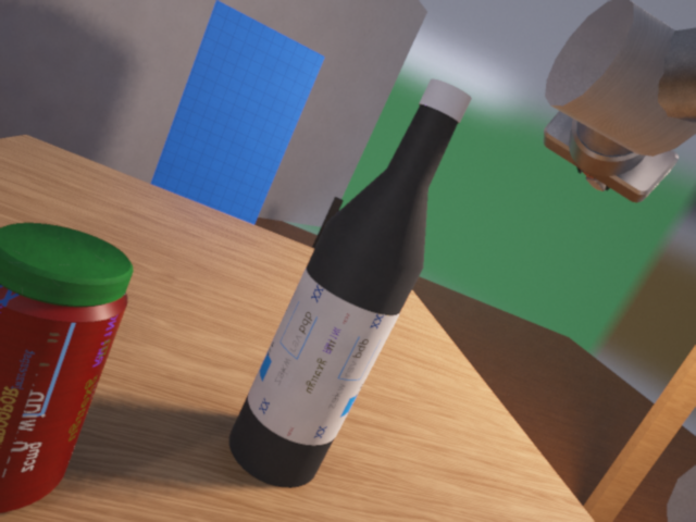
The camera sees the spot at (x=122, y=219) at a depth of 70 cm.
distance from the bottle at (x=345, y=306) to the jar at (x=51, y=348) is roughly 16 cm
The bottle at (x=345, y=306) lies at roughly 31 cm from the camera.
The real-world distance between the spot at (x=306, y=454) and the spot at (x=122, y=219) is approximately 51 cm.
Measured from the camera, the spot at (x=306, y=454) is 34 cm away.
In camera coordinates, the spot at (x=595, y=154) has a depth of 41 cm.
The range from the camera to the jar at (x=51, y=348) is 22 cm.
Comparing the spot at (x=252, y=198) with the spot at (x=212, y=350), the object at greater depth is the spot at (x=252, y=198).
